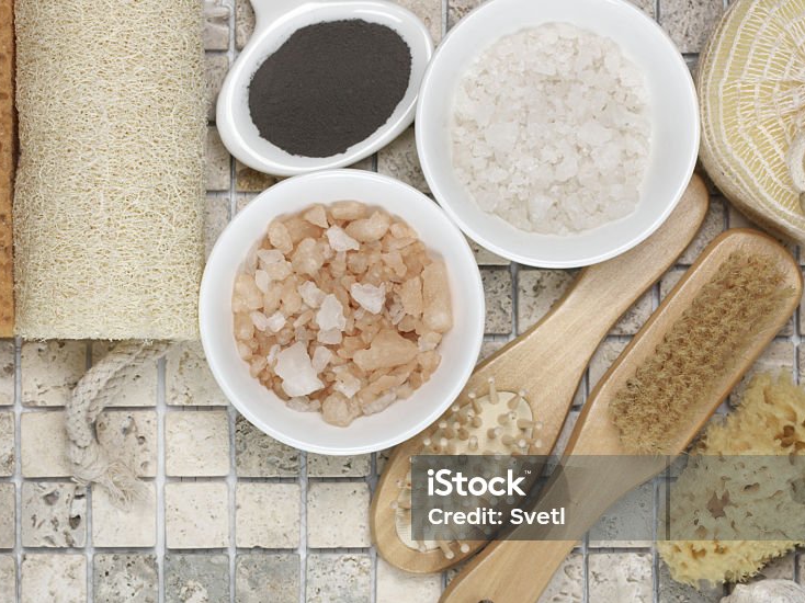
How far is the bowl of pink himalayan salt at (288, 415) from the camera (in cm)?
65.9
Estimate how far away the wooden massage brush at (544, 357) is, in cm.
67.8
